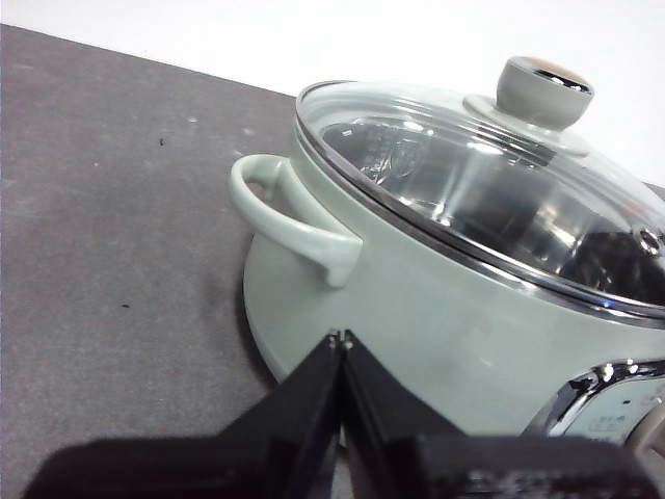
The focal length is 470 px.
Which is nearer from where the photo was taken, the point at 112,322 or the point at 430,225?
the point at 430,225

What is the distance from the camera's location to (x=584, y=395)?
198mm

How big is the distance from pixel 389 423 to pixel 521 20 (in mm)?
780

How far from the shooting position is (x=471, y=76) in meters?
0.755

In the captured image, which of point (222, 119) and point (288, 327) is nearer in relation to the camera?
point (288, 327)

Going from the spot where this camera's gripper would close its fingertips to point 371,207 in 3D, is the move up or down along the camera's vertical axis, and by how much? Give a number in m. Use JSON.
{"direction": "up", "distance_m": 0.044}

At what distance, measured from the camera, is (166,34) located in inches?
25.73

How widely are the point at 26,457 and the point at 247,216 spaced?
0.141m

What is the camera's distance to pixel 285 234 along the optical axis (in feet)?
0.643

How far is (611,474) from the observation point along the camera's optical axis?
0.170 feet

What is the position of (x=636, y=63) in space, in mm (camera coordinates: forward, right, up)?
(775, 485, 305)

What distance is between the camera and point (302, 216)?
0.211 metres

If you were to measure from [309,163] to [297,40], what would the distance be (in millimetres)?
545

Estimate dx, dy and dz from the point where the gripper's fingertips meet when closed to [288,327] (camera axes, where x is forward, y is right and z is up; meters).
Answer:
(0.109, -0.027, -0.013)

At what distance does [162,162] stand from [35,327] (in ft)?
0.722

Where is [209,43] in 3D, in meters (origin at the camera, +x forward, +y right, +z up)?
(0.671, -0.185, 0.293)

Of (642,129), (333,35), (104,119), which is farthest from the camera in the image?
(642,129)

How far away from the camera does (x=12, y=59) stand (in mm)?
525

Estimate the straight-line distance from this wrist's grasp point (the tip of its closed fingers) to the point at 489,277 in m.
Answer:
0.073

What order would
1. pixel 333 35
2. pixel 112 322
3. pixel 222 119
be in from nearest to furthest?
pixel 112 322 < pixel 222 119 < pixel 333 35

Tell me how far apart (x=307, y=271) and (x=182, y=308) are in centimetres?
11.5

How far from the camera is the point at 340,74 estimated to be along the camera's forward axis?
72.6 cm

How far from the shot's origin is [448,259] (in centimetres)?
17.8

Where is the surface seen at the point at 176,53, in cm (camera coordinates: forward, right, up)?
(67.0, -23.2, 27.8)

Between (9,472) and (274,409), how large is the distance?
0.585 ft

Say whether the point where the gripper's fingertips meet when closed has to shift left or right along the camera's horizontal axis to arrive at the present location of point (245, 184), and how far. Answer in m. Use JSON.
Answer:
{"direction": "left", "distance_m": 0.043}
